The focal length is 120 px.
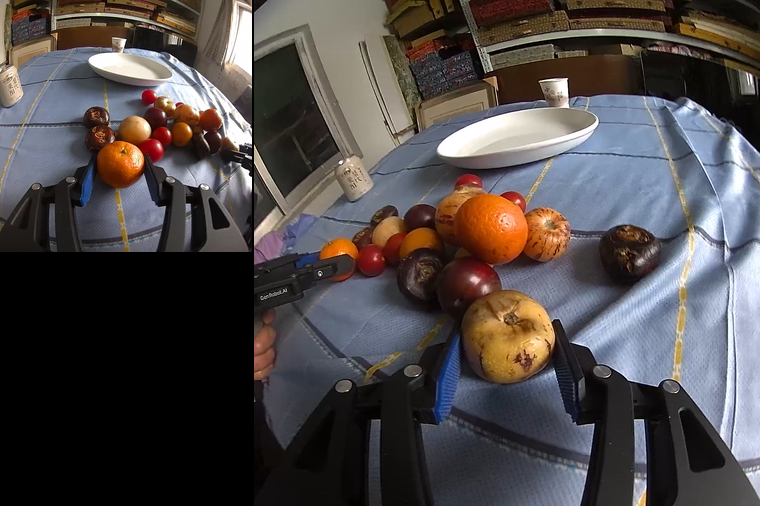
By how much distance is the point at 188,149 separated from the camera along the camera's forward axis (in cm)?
17.2

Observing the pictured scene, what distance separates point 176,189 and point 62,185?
75mm

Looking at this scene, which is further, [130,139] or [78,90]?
[78,90]

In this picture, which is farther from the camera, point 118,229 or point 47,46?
point 47,46

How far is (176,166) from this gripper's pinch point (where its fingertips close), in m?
0.08

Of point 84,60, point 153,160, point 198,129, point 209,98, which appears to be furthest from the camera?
point 84,60

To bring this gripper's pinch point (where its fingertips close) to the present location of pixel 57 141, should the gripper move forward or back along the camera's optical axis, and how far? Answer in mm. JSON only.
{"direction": "forward", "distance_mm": 19}

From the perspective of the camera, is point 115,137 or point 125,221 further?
point 115,137

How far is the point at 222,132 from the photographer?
22.4 centimetres

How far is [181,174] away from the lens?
138 millimetres

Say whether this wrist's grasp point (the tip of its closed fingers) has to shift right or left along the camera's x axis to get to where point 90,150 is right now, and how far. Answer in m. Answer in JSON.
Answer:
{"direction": "left", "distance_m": 0.038}

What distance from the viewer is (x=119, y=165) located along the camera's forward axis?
97 mm

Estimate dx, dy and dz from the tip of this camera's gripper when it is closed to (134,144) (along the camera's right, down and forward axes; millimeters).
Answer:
(17, -13, 23)

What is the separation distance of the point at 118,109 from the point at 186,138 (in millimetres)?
128

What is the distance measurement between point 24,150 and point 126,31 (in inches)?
57.67

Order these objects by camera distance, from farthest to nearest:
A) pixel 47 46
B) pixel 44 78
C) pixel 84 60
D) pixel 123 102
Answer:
pixel 47 46 > pixel 84 60 > pixel 44 78 > pixel 123 102

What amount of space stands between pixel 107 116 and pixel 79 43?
1323 millimetres

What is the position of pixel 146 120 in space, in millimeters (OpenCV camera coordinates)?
(31, -8, 182)

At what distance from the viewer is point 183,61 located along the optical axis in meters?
1.37

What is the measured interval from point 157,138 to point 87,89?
18.8 centimetres

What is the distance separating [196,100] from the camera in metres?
0.32

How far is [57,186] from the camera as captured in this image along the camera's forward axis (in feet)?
0.20

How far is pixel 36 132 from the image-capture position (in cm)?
15.1

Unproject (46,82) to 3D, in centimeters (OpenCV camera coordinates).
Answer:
(-21.3, -11.8, 25.3)

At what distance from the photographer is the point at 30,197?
46 mm

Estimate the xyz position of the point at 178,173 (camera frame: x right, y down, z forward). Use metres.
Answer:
(0.071, 0.063, 0.139)

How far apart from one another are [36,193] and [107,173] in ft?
0.20
